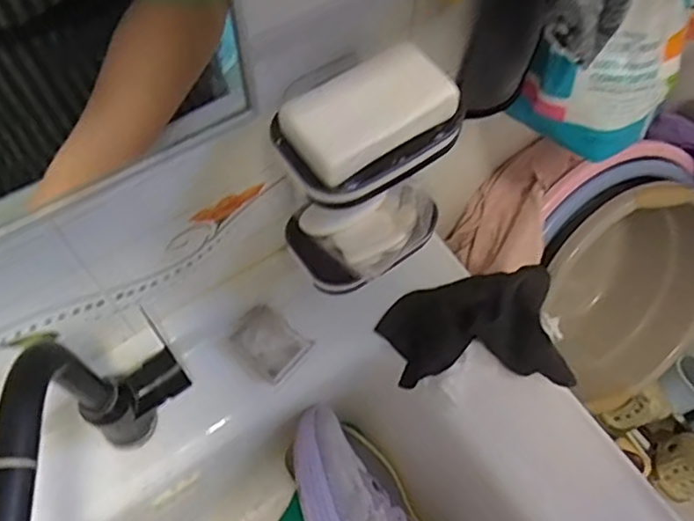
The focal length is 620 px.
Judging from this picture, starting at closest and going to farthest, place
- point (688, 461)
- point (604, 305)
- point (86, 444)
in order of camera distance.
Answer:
point (86, 444) < point (604, 305) < point (688, 461)

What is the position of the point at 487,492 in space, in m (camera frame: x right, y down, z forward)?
(0.128, 0.211, 0.568)

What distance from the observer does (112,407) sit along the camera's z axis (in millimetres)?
489

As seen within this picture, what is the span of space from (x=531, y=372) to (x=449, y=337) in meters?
0.091

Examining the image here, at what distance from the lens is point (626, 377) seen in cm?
95.7

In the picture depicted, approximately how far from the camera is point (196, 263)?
0.560m

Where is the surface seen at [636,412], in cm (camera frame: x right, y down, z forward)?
(51.5, 27.0, 111.0)

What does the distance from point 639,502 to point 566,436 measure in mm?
78

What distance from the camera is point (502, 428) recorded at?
57.1 centimetres

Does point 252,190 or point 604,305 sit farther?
point 604,305

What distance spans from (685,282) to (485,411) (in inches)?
18.75

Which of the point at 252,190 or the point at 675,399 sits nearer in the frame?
the point at 252,190

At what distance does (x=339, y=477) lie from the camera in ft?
1.879

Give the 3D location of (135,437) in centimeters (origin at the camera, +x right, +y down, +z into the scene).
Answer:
(-19.2, 16.1, 56.7)

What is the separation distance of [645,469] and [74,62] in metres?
1.137

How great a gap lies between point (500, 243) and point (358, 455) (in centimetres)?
32.3

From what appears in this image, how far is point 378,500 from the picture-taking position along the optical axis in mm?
579

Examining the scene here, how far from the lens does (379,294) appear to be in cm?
62.9

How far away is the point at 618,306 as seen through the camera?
0.929 m

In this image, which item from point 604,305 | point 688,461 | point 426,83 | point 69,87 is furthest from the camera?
point 688,461

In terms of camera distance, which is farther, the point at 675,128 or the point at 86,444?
the point at 675,128

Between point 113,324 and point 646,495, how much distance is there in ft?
1.617

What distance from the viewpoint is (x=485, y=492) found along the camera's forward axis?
0.569 m
